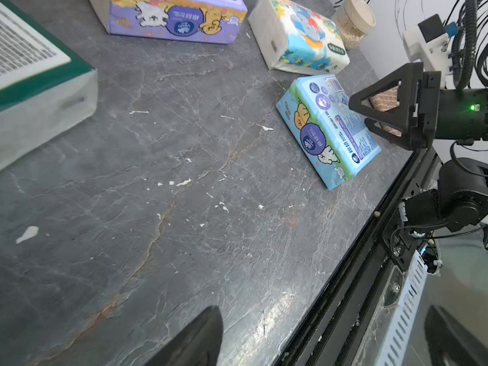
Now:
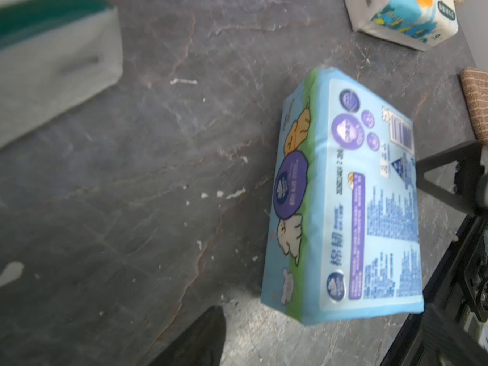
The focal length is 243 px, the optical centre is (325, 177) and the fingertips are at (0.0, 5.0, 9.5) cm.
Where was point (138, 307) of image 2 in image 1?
[117, 255]
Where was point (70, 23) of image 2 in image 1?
[73, 78]
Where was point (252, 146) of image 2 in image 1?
[193, 151]
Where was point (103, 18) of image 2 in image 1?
[89, 74]
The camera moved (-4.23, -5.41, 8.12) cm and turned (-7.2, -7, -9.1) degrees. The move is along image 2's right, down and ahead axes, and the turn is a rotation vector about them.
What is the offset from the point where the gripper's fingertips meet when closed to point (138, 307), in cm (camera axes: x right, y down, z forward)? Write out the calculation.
Match in image 1: (117, 255)
Lens distortion: small
With the camera's turn undone = (117, 255) rotated by (7.2, 7, 9.1) degrees = (161, 190)
Disparity in y = 190 - 307 = -117 px
Pixels from centre = 190 - 177 = 13 px
Depth = (focal length * move down - pixels from centre * move ahead) / disparity = (243 * (-5.41) - 13 * 8.12) / (-117) = (-1314.63 - 105.56) / (-117) = -1420.19 / (-117) = 12.1 cm
Right of the camera ≈ -9.3 cm
Down from the camera ≈ 6.0 cm
From the fingertips = (right, down, depth) - fingertips = (-9.3, 6.0, 12.1) - (0.0, 5.0, 9.5) = (-9.3, 1.0, 2.6) cm
If I closed now, would that point be between the fingertips? no
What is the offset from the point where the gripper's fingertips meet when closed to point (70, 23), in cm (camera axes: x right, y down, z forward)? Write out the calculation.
Match in image 1: (73, 78)
Lens distortion: small
With the camera's turn undone = (73, 78) rotated by (7.2, 7, 9.1) degrees = (133, 18)
Disparity in x = 133 - 70 = 63 px
Pixels from centre = 133 - 325 = -192 px
Depth = (focal length * move right - pixels from centre * move ahead) / disparity = (243 * (-4.23) - (-192) * 8.12) / 63 = (-1027.89 - (-1559.04)) / 63 = 531.15 / 63 = 8.4 cm
Right of the camera ≈ -8.8 cm
Down from the camera ≈ -5.0 cm
From the fingertips = (right, down, depth) - fingertips = (-8.8, -5.0, 8.4) - (0.0, 5.0, 9.5) = (-8.8, -10.0, -1.1) cm
If I closed now, would that point be between the fingertips? no
